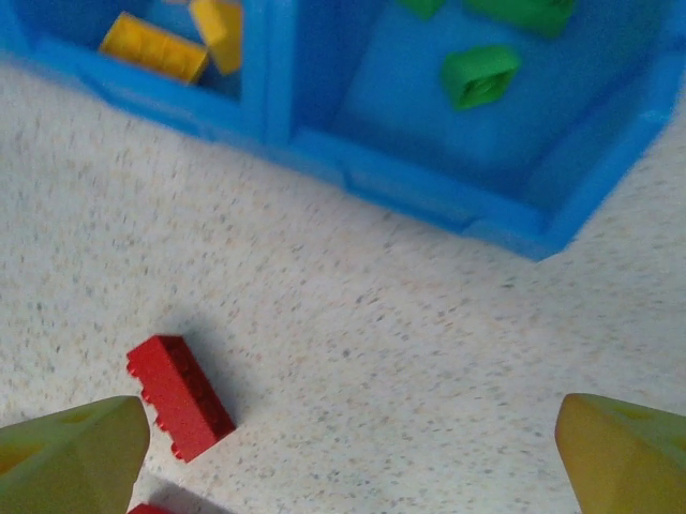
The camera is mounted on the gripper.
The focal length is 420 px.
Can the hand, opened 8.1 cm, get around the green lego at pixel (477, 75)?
Yes
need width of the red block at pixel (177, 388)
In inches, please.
My estimate is 1.3 in.
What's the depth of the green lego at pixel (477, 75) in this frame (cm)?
Looks like 23.5 cm.
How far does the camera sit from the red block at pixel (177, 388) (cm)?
Approximately 21.0 cm.
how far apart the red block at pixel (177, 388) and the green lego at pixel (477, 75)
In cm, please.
approx 23.3 cm
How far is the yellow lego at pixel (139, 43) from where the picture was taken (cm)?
25.7 cm or so.
